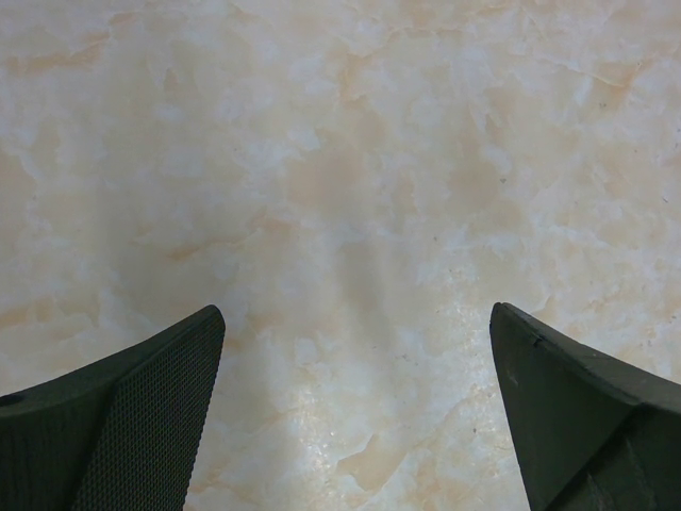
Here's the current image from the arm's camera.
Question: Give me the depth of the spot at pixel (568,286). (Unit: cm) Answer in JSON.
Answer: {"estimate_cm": 30.7}

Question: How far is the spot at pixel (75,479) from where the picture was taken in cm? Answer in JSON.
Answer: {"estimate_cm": 7.4}

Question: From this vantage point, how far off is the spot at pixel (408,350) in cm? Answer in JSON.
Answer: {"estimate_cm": 28.6}

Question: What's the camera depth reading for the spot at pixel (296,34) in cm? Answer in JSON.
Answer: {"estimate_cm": 29.4}

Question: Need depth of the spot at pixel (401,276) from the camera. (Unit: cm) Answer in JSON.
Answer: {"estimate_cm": 29.0}

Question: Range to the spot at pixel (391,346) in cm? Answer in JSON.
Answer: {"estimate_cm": 28.5}

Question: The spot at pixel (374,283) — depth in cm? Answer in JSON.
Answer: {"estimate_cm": 28.7}

